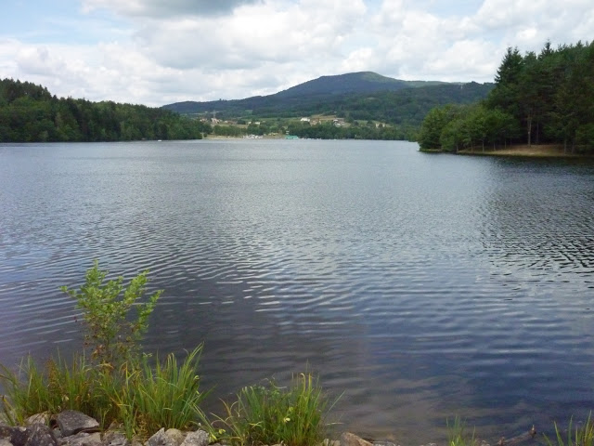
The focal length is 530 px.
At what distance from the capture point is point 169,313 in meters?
15.2

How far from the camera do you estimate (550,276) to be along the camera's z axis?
19.1 metres

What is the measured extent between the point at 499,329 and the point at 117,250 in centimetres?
1620

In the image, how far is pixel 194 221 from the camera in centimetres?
3108

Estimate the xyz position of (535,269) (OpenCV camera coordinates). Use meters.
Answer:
(9.09, 1.78, 20.09)

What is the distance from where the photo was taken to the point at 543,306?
15859 millimetres

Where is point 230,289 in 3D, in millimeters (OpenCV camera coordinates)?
(-2205, 2205, 17547)

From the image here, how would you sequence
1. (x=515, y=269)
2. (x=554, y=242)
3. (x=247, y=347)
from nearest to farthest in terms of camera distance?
(x=247, y=347), (x=515, y=269), (x=554, y=242)

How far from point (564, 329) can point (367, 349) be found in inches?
222

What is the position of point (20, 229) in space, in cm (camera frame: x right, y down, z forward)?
(-1464, 37, 2800)

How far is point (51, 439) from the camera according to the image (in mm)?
6957

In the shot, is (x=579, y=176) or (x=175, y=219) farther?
(x=579, y=176)

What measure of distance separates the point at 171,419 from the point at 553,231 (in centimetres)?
2517

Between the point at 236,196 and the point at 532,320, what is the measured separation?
32.4 meters

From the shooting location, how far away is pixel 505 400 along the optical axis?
33.3 feet

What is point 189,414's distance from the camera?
26.7 ft

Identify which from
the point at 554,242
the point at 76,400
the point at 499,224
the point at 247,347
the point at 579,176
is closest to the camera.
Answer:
the point at 76,400

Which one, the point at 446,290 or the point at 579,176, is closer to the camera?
the point at 446,290

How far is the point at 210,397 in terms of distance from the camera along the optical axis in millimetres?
10258

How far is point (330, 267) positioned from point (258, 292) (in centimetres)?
410

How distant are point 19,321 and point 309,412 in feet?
33.3

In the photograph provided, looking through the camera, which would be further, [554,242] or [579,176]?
[579,176]

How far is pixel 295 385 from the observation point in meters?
10.6
